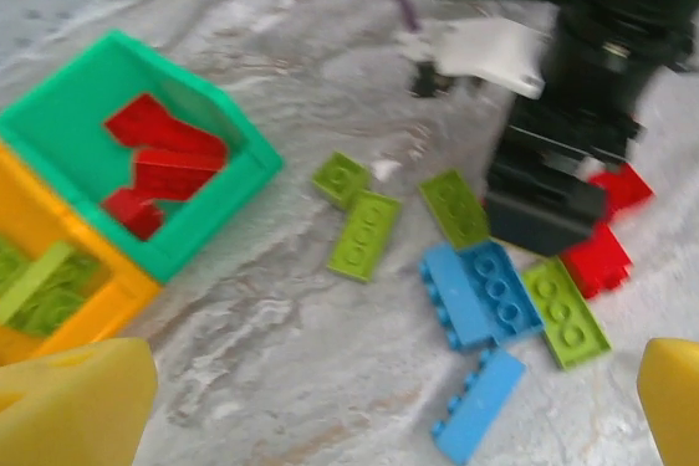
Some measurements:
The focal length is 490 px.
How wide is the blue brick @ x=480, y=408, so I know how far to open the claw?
0.021 m
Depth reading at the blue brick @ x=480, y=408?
0.263 m
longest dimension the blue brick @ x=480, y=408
0.063 m
